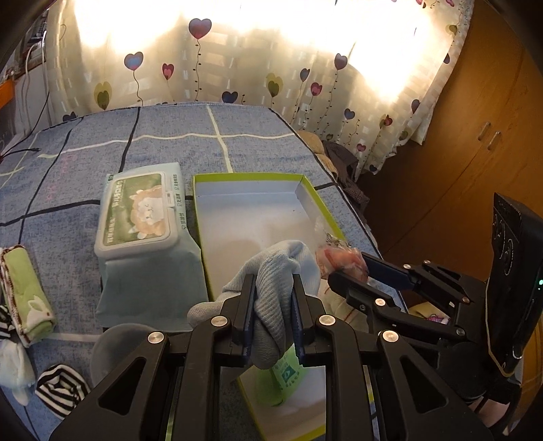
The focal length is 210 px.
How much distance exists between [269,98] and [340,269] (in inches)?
23.07

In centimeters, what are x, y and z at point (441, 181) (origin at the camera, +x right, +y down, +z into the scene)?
(70.3, -19.0, 62.6)

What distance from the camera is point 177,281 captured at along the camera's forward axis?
0.127m

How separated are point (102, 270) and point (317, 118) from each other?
78.8 centimetres

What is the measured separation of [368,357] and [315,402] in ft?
0.441

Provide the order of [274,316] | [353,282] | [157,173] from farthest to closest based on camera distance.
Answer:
[157,173] > [353,282] > [274,316]

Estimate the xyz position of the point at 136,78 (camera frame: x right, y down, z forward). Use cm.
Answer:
(-30.6, -34.2, 31.1)

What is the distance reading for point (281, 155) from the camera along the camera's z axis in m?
0.348

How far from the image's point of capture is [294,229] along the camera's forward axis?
261 mm

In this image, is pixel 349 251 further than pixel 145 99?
No

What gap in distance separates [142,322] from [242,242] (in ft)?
0.444

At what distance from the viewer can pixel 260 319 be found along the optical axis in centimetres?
9.4

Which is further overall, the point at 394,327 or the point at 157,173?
the point at 157,173

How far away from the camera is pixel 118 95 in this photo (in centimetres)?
31.6

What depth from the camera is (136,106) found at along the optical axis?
346 mm

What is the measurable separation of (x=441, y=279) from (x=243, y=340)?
167 mm

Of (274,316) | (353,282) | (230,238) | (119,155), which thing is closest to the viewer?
(274,316)

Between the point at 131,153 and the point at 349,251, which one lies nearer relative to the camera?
the point at 349,251

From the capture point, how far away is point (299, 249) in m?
0.128

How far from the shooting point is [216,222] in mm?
231

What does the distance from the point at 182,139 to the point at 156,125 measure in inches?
3.16

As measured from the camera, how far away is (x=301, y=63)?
1.448 ft

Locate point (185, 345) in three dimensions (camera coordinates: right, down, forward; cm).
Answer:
(-3.2, 4.5, 6.6)
